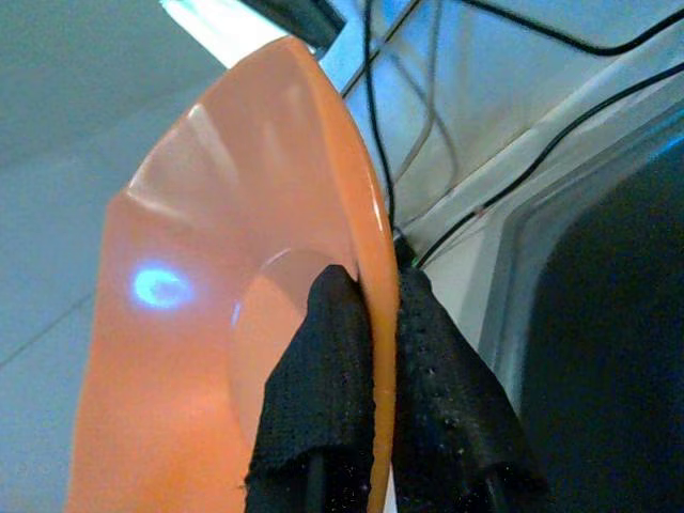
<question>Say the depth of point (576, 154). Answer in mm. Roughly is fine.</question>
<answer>Around 399mm</answer>
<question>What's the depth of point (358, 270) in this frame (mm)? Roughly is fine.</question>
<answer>Around 84mm</answer>
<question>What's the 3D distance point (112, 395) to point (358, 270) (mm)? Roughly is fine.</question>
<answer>Around 186mm</answer>
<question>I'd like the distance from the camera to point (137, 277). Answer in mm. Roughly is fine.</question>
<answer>Around 220mm</answer>
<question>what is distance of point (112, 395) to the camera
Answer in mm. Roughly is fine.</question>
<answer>Around 211mm</answer>
